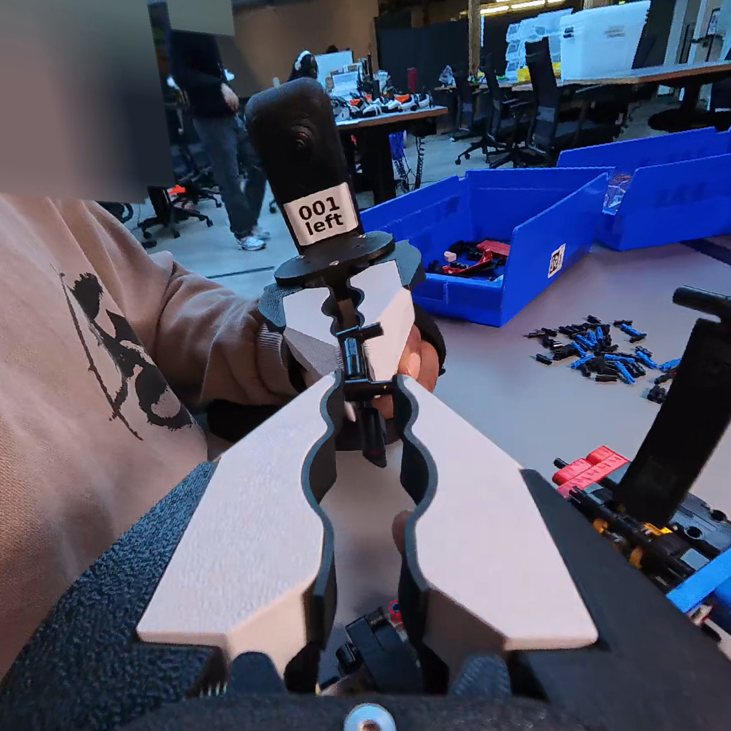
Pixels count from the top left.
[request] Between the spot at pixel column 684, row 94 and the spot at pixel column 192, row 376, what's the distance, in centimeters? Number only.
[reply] 382.7
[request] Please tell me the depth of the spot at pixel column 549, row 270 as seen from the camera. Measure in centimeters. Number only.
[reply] 53.5
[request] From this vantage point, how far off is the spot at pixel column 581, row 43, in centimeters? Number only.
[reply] 390.6
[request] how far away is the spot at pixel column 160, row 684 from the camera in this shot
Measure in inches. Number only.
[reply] 2.1
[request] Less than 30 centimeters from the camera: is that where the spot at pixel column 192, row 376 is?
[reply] nope
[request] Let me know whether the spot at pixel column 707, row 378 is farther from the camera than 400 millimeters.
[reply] nope
